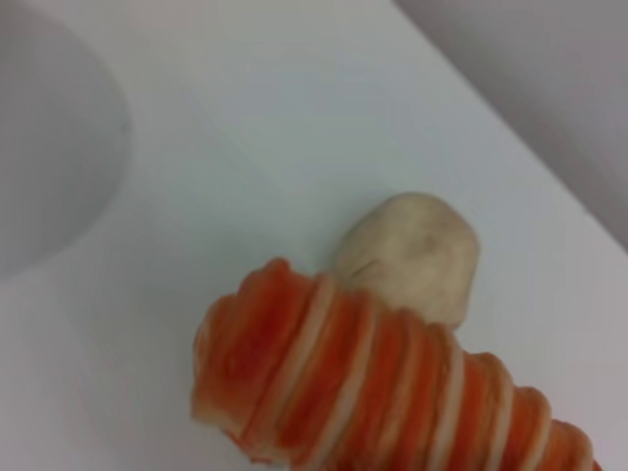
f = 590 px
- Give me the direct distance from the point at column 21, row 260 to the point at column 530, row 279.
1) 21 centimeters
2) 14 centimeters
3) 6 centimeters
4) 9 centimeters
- 1)
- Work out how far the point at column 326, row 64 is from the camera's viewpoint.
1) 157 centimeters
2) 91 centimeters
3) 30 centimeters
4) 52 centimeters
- 3)
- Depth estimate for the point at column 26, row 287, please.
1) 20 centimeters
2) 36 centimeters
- 1)
